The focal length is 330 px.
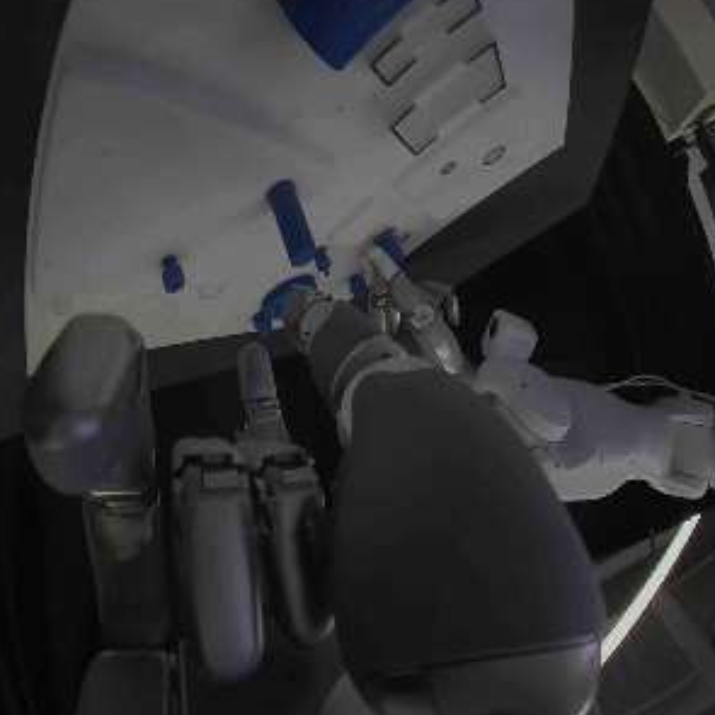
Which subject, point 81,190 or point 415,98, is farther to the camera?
point 415,98

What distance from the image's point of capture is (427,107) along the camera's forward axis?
0.536ft

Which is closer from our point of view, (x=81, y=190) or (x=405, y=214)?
(x=81, y=190)

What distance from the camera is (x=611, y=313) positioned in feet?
3.726

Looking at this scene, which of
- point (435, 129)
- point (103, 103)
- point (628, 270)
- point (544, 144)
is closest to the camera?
point (103, 103)

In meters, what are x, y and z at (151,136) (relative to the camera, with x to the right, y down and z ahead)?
(-0.080, -0.073, 0.105)

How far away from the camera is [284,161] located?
0.525ft

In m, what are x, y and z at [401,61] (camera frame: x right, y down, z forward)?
(0.021, -0.115, 0.135)

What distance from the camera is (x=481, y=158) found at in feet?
0.855

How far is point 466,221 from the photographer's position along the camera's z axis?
1.348 feet

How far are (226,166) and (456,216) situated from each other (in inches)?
11.95

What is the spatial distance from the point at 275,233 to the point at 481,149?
0.584ft

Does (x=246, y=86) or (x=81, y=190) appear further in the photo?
(x=246, y=86)

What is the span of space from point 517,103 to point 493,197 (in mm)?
173

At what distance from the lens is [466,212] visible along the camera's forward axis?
1.252 feet

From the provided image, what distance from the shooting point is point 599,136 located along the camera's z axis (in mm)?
321

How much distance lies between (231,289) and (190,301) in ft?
0.121

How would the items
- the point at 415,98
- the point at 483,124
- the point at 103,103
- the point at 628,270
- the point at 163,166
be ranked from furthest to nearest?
the point at 628,270, the point at 483,124, the point at 415,98, the point at 163,166, the point at 103,103

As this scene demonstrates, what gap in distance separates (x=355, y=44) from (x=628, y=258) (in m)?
1.534

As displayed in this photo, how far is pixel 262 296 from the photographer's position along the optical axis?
0.316m

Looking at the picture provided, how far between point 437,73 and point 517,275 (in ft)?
4.155

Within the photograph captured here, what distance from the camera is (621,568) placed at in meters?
1.405

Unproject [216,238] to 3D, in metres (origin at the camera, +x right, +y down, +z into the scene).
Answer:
(-0.085, -0.060, 0.184)
